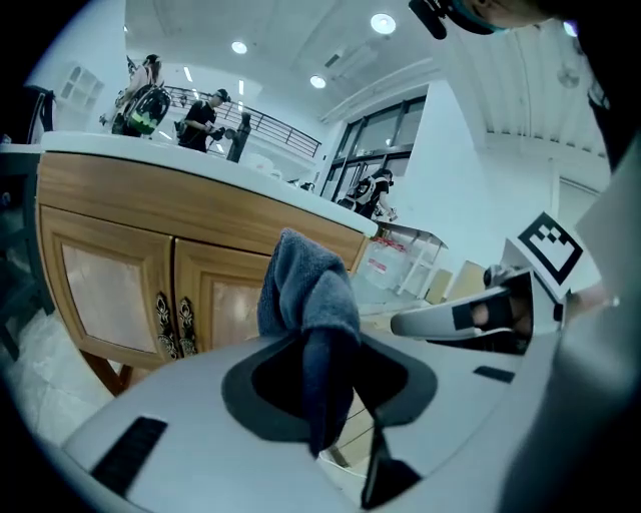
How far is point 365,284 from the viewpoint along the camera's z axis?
1.57 meters

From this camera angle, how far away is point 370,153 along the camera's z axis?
3569 mm

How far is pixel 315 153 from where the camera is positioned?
5369mm

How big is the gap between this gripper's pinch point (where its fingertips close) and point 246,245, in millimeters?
145

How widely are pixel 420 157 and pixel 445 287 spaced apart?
89.26 inches

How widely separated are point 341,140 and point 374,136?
1606 millimetres

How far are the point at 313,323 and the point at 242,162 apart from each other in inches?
19.07

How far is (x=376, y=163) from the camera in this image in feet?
11.35

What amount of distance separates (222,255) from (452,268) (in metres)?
2.38

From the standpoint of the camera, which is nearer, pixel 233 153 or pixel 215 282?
pixel 215 282

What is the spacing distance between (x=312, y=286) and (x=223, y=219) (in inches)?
5.56

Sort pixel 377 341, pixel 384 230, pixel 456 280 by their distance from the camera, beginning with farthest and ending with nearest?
1. pixel 384 230
2. pixel 456 280
3. pixel 377 341

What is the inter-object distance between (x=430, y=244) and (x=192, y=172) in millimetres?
2248

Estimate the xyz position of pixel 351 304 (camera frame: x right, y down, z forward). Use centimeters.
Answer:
(1.7, 3.0, 9.2)

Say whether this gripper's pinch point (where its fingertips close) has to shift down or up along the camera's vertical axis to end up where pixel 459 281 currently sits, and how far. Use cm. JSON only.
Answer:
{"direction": "down", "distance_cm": 26.5}

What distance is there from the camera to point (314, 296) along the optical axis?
90 mm

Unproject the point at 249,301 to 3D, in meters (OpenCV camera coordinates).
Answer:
(-0.116, 0.071, 0.220)

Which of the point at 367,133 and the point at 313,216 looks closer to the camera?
the point at 313,216

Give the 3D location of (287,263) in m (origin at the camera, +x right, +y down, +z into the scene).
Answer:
(-0.024, 0.004, 0.099)

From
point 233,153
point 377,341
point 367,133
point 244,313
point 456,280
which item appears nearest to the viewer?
point 377,341

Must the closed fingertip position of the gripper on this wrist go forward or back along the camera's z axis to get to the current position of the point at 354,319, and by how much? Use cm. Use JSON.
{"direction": "back", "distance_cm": 2.3}

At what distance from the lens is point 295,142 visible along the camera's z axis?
15.906 ft

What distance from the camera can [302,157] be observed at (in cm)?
516.9

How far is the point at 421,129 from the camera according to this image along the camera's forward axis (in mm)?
2160

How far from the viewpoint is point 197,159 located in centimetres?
12.0

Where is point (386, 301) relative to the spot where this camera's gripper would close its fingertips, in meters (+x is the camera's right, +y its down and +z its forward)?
(0.566, 0.357, 1.189)
